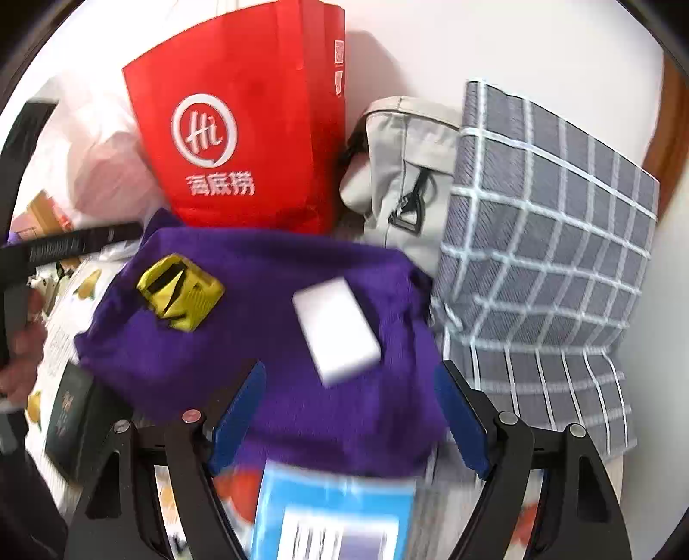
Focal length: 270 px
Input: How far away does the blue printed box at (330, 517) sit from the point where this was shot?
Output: 10.6 centimetres
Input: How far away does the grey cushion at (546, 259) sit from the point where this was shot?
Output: 16.8 centimetres
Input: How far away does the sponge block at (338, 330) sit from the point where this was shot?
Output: 20.8 centimetres
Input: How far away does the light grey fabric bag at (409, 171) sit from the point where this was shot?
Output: 21.9 centimetres
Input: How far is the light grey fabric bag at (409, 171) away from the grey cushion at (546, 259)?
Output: 14.2 centimetres
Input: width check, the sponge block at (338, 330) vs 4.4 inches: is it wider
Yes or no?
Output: No
